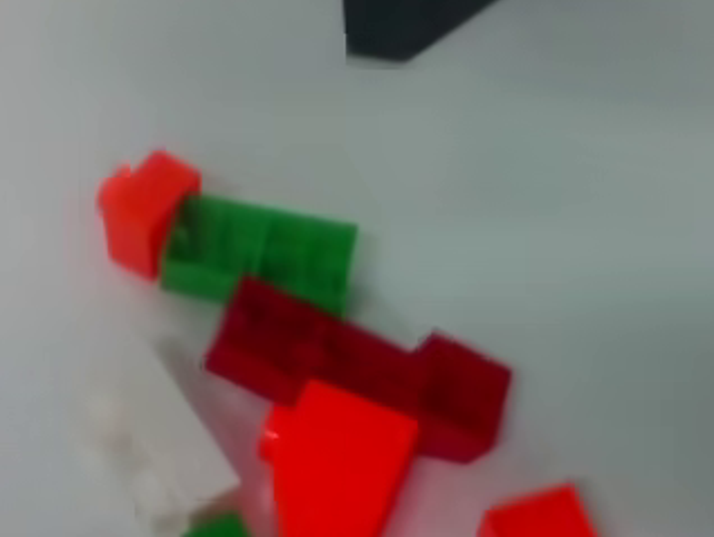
the spot at pixel (275, 529) depth value: 0.217 metres.
d(the spot at pixel (151, 479), the spot at pixel (548, 93)): 0.117 metres.
3D distance between the spot at pixel (593, 434) and the spot at pixel (546, 117): 0.070 metres.
the spot at pixel (151, 479) compared to the spot at pixel (546, 117), nearer: The spot at pixel (151, 479).
